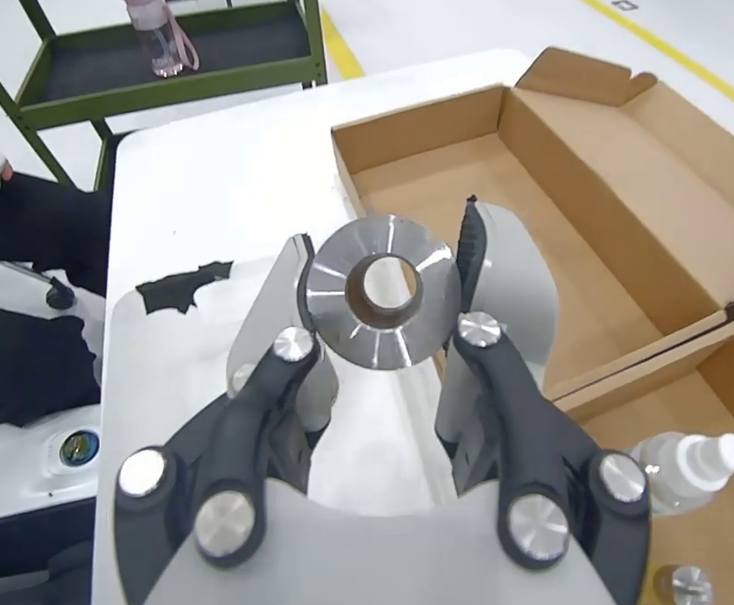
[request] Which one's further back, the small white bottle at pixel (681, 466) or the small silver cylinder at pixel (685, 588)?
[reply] small silver cylinder
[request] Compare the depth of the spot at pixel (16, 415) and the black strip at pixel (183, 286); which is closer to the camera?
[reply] black strip at pixel (183, 286)
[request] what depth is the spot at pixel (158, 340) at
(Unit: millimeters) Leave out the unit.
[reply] 338
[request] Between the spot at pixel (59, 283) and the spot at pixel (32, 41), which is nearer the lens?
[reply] spot at pixel (59, 283)
